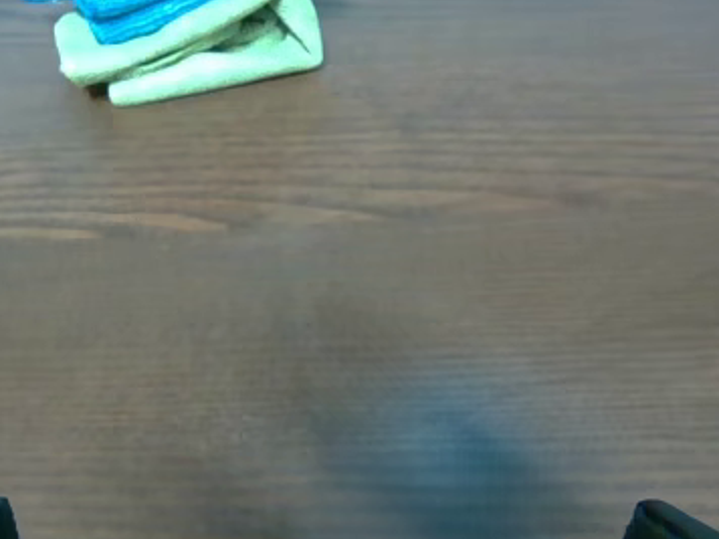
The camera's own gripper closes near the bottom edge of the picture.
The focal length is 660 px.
Along the gripper's pointing direction, how far is the fingertip plane from the green terry cloth @ column 247, row 39?

~34.9 cm.

lateral delta fingertips to the green terry cloth @ column 247, row 39

Left by 3.8 cm.

What's the image-vertical offset of the green terry cloth @ column 247, row 39 from the gripper's line in the wrist camera?

Up by 4.0 cm.

